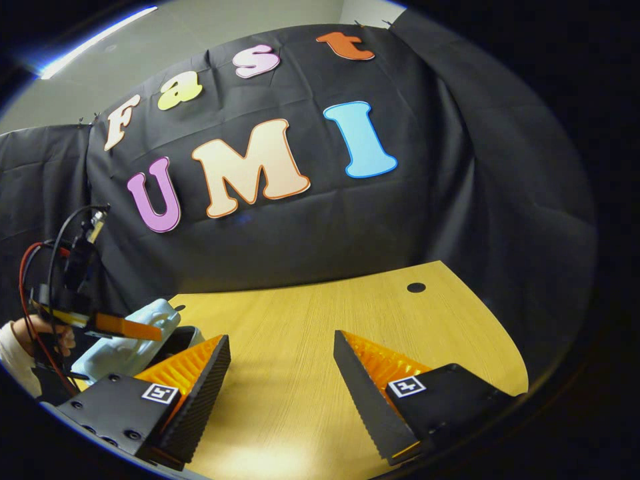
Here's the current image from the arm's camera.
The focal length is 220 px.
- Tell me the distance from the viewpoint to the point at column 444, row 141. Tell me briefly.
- Maybe 63.6 cm.
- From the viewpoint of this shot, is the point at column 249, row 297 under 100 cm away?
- Yes
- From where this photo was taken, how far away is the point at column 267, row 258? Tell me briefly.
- Close to 73.9 cm.
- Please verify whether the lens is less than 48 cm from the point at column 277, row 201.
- No
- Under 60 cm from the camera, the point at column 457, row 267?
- No
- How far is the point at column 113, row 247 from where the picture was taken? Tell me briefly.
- About 69.7 cm from the camera.
